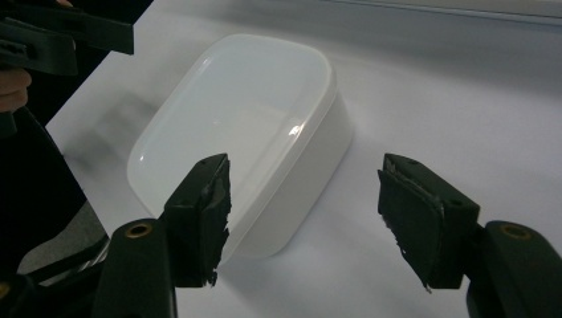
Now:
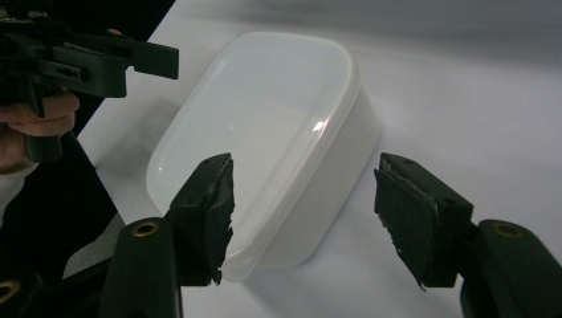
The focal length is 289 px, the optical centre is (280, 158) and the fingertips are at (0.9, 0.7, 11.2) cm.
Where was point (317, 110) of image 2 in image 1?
[296, 112]
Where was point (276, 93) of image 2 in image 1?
[258, 94]
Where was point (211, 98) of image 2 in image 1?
[196, 94]
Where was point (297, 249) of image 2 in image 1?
[272, 241]
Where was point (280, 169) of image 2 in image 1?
[260, 165]
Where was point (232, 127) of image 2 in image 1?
[216, 123]
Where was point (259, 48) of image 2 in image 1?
[244, 50]
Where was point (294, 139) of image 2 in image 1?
[274, 138]
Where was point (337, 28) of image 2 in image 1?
[317, 36]
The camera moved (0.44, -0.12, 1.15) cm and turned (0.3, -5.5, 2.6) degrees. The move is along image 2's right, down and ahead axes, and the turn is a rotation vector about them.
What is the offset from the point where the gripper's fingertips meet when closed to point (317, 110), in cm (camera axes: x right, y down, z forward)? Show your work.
Same point in image 1: (296, 112)
Lens distortion: small
With the camera's turn undone = (296, 112) rotated by (-0.3, 5.5, -2.6) degrees = (322, 112)
Shift in x = 322 - 317 = 5 px, too small to triangulate
Estimated depth: about 12.6 cm
Right of the camera = (x - centre x) * depth / focal length = (317 - 280) * 12.6 / 289 = 1.6 cm
Down from the camera = (y - centre y) * depth / focal length = (110 - 158) * 12.6 / 289 = -2.1 cm
From the fingertips = (right, down, depth) - fingertips = (1.6, -2.1, 12.6) - (0.9, 0.7, 11.2) = (0.7, -2.8, 1.4) cm
Between the fingers? no
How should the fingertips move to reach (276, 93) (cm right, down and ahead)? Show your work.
Same point in image 1: (258, 94)
Lens distortion: small
With the camera's turn undone = (258, 94) rotated by (-0.3, 5.5, -2.6) degrees = (283, 96)
Shift in x = 283 - 276 = 7 px, too small to triangulate
Estimated depth: about 14.6 cm
Right of the camera = (x - centre x) * depth / focal length = (276 - 280) * 14.6 / 289 = -0.2 cm
Down from the camera = (y - centre y) * depth / focal length = (93 - 158) * 14.6 / 289 = -3.3 cm
From the fingertips = (right, down, depth) - fingertips = (-0.2, -3.3, 14.6) - (0.9, 0.7, 11.2) = (-1.1, -4.0, 3.4) cm
Between the fingers? no
